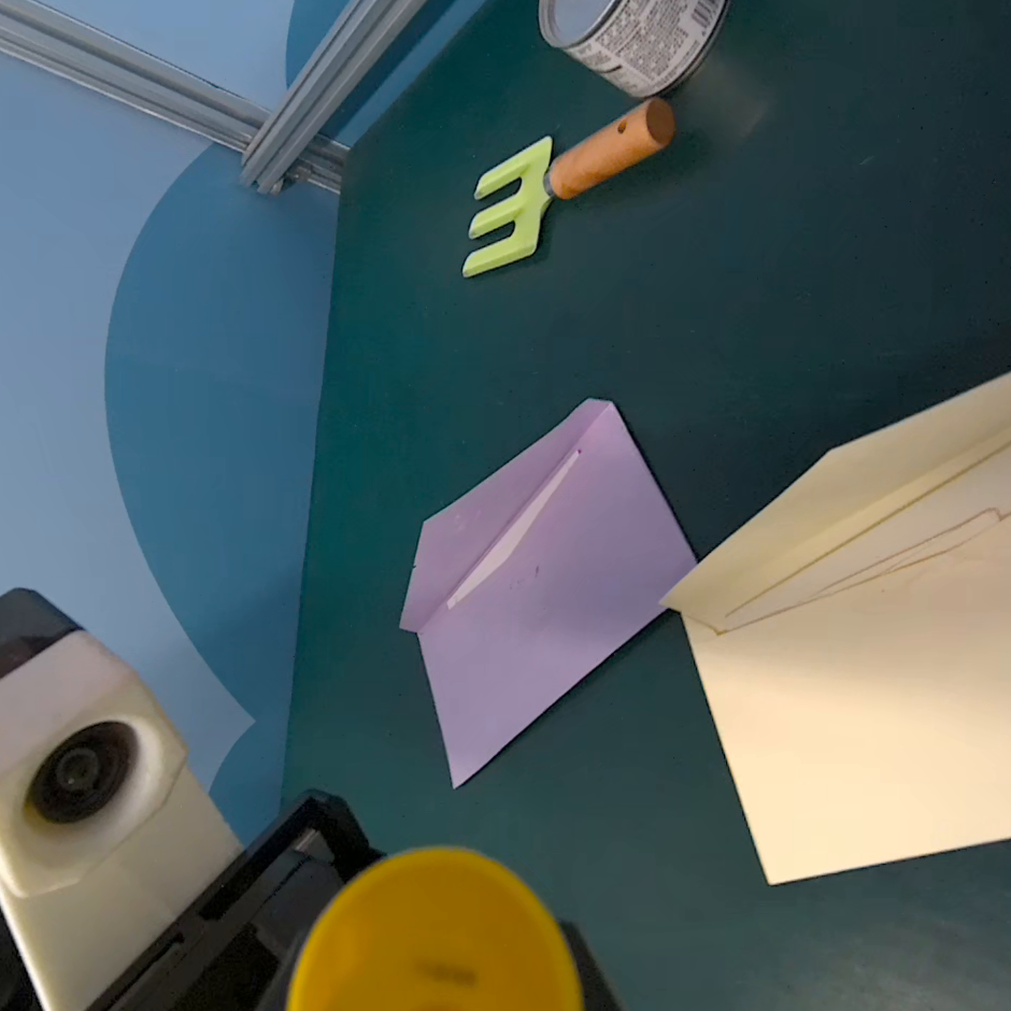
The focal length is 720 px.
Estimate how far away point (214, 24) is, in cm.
64.4
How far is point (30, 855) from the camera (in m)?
0.12
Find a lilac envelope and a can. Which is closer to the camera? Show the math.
Lilac envelope: at (555, 556), depth ≈ 41.6 cm
Can: at (634, 14), depth ≈ 34.5 cm
Comparison: 34.5 < 41.6
Closer to the camera: can
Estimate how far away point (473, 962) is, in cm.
7.3
